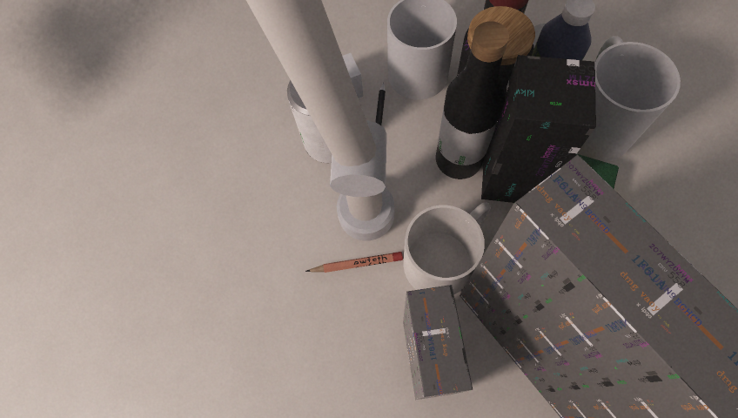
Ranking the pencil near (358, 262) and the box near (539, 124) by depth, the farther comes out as the pencil.
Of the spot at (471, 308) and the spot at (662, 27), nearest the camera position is the spot at (471, 308).
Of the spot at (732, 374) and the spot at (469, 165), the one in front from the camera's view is the spot at (732, 374).
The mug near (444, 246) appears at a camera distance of 61 centimeters.
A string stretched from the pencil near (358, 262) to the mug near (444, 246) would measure 10 centimeters.
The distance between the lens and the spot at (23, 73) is 73 centimeters.
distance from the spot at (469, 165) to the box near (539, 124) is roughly 15 centimeters
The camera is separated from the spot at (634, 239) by 31 centimeters.
